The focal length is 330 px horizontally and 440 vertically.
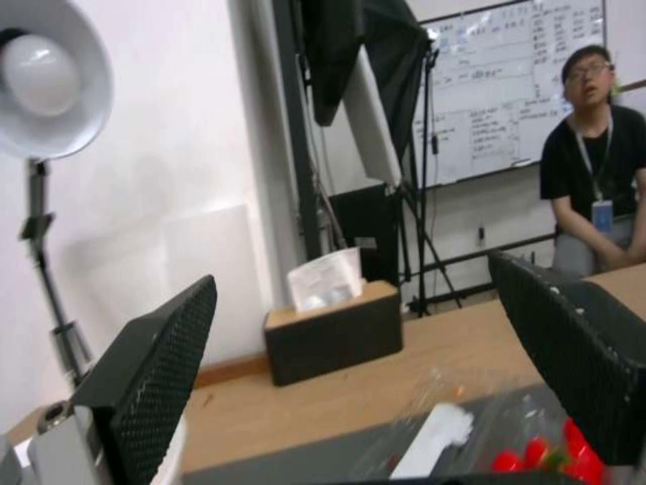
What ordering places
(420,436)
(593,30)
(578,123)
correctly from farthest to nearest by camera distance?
(593,30) → (578,123) → (420,436)

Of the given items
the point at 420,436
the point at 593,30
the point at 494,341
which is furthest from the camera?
the point at 593,30

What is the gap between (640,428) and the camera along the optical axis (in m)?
0.066

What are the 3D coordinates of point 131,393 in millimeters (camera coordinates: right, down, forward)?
(-43, 24, 73)

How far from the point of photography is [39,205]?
43.4cm

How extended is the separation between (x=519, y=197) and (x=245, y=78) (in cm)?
253.5

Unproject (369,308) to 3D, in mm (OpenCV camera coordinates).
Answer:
(76, 71, 518)

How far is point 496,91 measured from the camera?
225.5 cm

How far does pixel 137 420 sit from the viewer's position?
7.3 centimetres

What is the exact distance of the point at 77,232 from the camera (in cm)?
59.4

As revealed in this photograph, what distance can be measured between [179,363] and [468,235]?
2742 millimetres

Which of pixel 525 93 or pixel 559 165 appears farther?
pixel 525 93

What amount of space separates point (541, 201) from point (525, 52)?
85.2cm

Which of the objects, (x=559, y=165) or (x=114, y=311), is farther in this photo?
(x=559, y=165)

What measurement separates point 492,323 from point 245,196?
1.483ft

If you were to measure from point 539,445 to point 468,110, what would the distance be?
2.316 metres

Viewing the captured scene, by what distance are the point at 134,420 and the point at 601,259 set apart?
2.011 metres

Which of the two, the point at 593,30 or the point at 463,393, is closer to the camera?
the point at 463,393

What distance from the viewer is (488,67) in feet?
7.344

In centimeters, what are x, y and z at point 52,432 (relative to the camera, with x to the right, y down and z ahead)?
(-5.2, 2.7, 6.3)

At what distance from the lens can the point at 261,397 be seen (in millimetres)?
509

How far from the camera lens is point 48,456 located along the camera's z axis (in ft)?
0.202

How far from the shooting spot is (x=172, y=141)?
1.865ft
